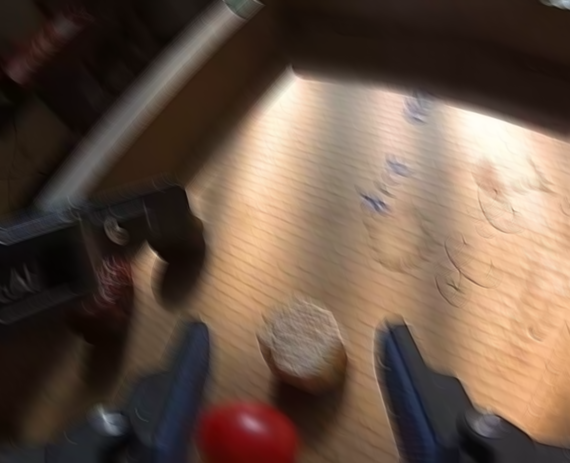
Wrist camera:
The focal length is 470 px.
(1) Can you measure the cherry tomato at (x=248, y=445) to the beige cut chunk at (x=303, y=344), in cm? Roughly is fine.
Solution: Looks like 4 cm.
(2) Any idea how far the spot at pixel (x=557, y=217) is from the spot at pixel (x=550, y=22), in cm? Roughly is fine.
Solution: It's about 9 cm.
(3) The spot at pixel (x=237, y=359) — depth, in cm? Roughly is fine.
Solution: The spot at pixel (x=237, y=359) sits about 17 cm away.
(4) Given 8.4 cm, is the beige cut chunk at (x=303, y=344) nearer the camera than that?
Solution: no
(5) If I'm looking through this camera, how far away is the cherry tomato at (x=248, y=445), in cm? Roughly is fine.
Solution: Approximately 13 cm.
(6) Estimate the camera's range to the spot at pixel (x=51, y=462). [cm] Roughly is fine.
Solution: I'd estimate 6 cm.
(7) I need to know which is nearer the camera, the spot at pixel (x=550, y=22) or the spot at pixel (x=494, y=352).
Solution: It's the spot at pixel (x=494, y=352).
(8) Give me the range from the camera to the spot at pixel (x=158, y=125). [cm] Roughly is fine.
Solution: 22 cm, roughly.
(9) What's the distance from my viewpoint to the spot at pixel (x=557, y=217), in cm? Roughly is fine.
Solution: Somewhere near 15 cm.
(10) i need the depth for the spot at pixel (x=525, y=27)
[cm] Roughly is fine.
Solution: Looks like 18 cm.
